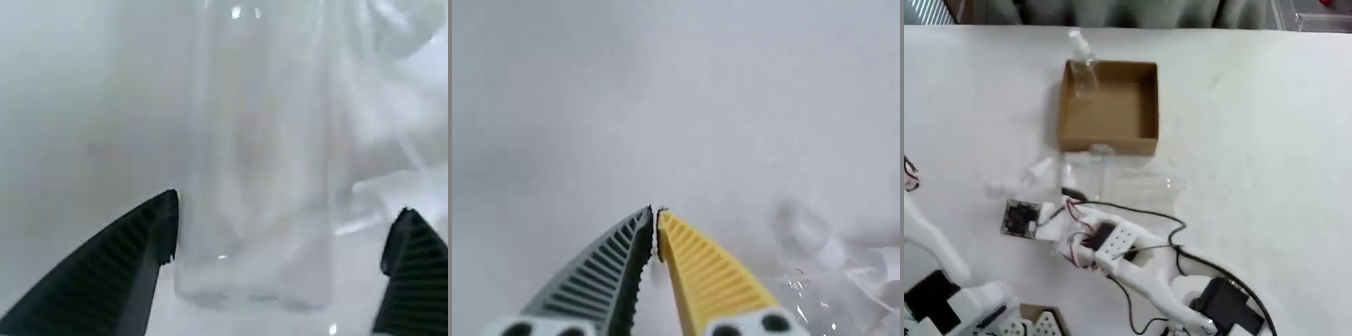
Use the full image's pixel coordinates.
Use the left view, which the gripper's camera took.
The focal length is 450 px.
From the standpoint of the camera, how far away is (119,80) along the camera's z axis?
0.142 meters

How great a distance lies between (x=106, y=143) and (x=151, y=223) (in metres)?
0.035

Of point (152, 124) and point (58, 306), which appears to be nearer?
point (58, 306)

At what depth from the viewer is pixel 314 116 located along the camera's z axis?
0.164m

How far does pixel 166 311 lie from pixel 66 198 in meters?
0.050

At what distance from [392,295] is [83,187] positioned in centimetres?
9.2

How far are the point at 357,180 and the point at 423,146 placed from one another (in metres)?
0.032

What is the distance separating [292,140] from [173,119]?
0.044m

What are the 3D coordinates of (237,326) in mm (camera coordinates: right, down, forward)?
(5, 55, 157)

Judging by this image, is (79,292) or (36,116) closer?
(79,292)

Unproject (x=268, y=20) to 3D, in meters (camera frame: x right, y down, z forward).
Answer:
(0.016, -0.052, 0.157)

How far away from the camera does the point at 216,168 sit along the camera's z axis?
15.1 centimetres

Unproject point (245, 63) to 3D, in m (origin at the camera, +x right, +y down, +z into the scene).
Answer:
(0.008, -0.036, 0.156)

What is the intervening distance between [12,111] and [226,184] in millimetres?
71

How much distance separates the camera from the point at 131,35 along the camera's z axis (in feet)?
0.472

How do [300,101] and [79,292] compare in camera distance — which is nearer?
[79,292]

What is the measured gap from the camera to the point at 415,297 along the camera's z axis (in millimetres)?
95

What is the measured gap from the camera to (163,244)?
125 millimetres

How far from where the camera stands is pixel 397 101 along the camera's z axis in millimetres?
174

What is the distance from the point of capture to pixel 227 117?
0.154m

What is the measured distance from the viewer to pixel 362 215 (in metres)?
0.167
